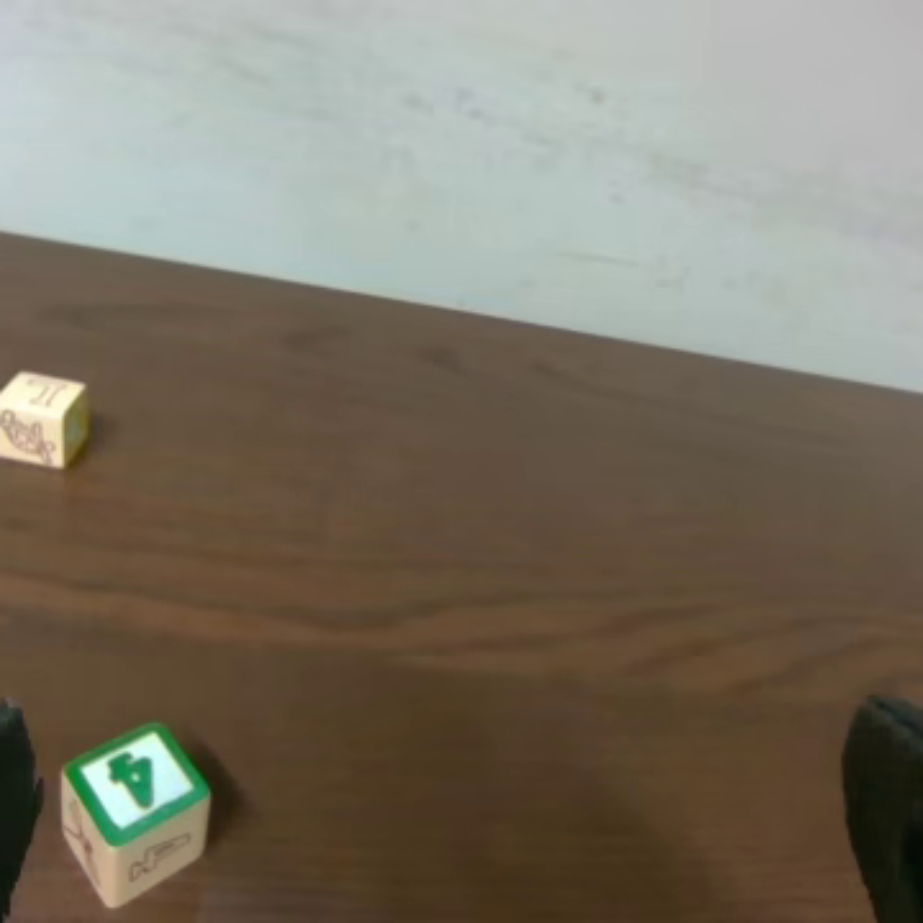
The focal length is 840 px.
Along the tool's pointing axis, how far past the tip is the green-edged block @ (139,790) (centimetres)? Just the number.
9.1
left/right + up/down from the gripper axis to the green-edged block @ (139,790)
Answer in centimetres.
left: 7.7, then down: 10.1
